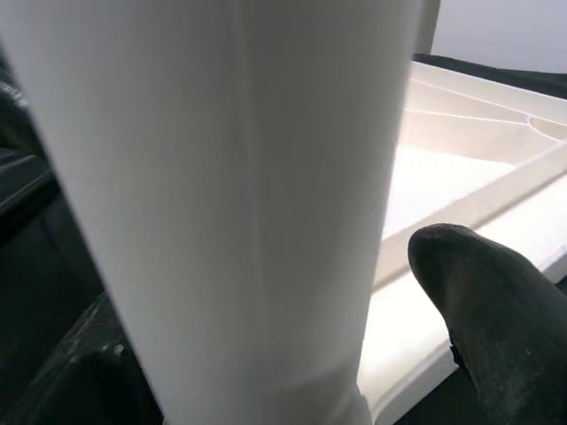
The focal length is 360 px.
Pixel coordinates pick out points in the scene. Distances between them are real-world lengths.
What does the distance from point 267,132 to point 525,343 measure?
55 mm

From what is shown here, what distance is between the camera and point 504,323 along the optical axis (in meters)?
0.064

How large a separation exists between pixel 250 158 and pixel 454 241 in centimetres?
5.3

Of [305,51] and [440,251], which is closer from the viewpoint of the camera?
[305,51]

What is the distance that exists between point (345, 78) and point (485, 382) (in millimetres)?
62

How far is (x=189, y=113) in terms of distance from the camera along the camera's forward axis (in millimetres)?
44

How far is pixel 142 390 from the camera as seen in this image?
62mm

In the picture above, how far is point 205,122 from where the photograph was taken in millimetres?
44

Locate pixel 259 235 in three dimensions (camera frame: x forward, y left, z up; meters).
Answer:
(0.051, 0.004, -0.004)

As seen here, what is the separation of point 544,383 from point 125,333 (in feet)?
0.229

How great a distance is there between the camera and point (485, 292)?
0.221 feet

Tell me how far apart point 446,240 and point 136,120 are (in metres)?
0.066

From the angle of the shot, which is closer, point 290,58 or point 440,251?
point 290,58

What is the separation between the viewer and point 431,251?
82 mm

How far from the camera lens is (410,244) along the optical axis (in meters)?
0.108

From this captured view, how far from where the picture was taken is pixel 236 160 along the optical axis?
4.6 cm

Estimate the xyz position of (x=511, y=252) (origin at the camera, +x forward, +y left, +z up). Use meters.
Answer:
(0.072, -0.046, -0.009)

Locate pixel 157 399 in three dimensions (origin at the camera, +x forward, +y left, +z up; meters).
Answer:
(0.067, 0.024, -0.036)

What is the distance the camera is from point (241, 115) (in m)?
0.045

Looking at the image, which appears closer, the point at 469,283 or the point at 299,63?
the point at 299,63

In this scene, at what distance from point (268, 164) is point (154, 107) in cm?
1.6
